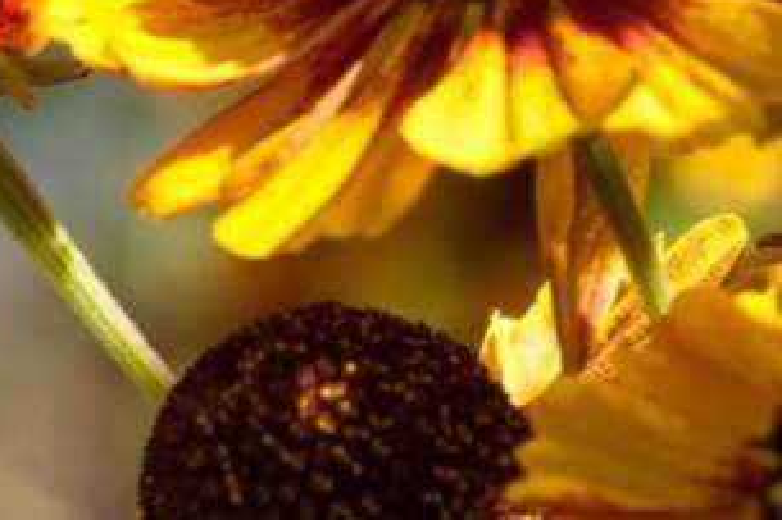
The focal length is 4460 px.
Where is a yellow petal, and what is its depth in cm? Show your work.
Position in the image: (219, 147)
Edges: (142, 211), (306, 73)
Size in pixels = √((306 - 142)² + (211 - 73)²) = 214 px
Real size ≈ 1.2 cm
Distance = focal length · real size / size in pixels = 4460 · 1.2 / 214 = 25.0 cm
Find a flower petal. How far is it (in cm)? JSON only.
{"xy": [496, 96], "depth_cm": 23.7}
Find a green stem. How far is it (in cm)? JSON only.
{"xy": [24, 219], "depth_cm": 26.1}
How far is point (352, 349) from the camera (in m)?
0.250
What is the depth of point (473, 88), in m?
0.239
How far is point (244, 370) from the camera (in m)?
0.250
